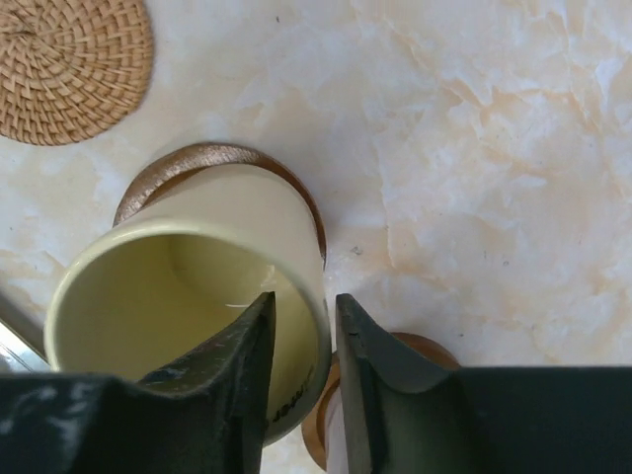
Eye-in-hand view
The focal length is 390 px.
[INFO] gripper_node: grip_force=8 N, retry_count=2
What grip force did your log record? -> 8 N
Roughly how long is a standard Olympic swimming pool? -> 50 metres
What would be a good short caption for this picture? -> Gripper reaching for a cream cup
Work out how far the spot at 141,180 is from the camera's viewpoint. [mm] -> Approx. 189 mm
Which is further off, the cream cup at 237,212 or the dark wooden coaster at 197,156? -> The dark wooden coaster
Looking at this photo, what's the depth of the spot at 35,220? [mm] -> Approx. 199 mm
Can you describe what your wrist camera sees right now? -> I'm looking down at a pale, marble-patterned surface, with my dark gripper fingers at the bottom of the view. A cream cup stands on a brown coaster, with one of my fingers in front of its opening. A round woven mat is at the upper left, and another brown round piece is partly hidden behind my gripper.
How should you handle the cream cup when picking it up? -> Grip it gently and keep it upright
